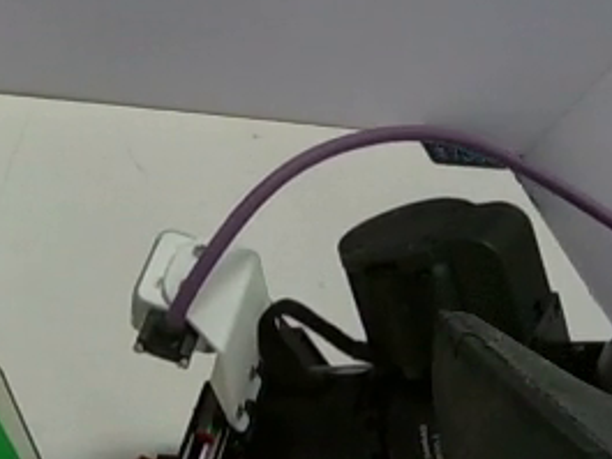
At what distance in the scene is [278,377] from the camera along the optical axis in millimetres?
411

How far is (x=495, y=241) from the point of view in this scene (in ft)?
1.088

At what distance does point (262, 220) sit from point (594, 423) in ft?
2.066

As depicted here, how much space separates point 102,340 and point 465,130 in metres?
0.510

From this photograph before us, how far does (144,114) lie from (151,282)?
1.267 ft

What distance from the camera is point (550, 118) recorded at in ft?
3.283

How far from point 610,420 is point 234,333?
28.9 centimetres

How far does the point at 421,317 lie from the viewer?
13.56 inches

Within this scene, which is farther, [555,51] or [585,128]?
[585,128]

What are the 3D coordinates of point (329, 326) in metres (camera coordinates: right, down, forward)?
(0.010, 0.045, 0.430)

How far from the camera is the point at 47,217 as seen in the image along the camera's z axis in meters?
0.609

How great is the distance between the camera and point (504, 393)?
11.4cm

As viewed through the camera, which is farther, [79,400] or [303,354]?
[79,400]

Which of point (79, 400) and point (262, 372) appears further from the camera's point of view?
point (79, 400)

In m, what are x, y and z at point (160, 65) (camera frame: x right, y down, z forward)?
(-0.114, -0.128, 0.700)

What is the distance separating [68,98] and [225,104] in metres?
0.141

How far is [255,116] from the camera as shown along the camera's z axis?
0.798 m

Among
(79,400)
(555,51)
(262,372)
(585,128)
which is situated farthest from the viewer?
(585,128)

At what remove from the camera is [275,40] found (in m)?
0.729

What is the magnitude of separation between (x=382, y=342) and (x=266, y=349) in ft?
0.241

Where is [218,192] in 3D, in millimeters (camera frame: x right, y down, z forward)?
(-71, -29, 716)

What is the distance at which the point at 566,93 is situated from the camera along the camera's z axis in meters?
0.968

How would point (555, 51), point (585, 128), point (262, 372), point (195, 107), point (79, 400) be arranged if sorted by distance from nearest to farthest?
point (262, 372), point (79, 400), point (195, 107), point (555, 51), point (585, 128)
